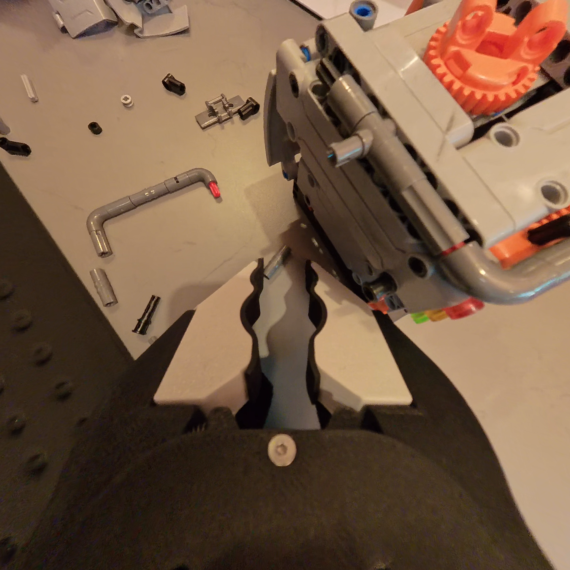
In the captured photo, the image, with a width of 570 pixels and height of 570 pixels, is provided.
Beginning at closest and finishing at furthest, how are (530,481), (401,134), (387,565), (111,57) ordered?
(387,565)
(401,134)
(530,481)
(111,57)

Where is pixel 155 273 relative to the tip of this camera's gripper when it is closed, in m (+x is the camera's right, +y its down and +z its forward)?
(-0.084, 0.008, 0.001)

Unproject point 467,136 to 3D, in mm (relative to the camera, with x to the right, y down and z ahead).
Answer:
(44, -35, 57)

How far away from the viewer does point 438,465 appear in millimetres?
51

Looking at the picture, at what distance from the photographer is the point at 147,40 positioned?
0.645 ft

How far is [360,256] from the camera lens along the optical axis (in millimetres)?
106

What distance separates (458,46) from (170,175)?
0.547ft

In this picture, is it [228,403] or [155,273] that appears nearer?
[228,403]

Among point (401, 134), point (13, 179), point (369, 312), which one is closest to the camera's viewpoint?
point (401, 134)

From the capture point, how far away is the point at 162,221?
0.530ft

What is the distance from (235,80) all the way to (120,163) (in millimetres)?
110

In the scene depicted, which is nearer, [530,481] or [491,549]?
[491,549]

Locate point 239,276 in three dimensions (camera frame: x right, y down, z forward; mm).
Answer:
(-22, -4, 114)

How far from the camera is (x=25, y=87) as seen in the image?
0.601ft

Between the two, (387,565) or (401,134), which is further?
(401,134)

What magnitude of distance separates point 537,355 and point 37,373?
0.28 m

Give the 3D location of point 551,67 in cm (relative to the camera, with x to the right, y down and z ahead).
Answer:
(7.0, -5.7, 6.3)

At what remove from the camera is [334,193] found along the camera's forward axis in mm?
88

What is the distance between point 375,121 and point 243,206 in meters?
0.12

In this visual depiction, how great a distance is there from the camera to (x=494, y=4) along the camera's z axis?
2.15 inches

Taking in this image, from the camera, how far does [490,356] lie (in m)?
0.14

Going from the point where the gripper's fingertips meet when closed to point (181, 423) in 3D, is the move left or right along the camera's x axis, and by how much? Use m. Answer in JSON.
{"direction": "left", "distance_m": 0.025}

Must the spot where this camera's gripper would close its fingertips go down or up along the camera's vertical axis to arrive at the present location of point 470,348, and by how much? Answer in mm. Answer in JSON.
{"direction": "down", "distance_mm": 54}

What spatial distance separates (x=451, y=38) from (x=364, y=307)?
0.263 feet

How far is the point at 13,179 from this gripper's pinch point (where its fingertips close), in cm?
19.8

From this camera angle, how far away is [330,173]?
0.08 m

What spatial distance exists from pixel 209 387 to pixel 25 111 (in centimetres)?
26.0
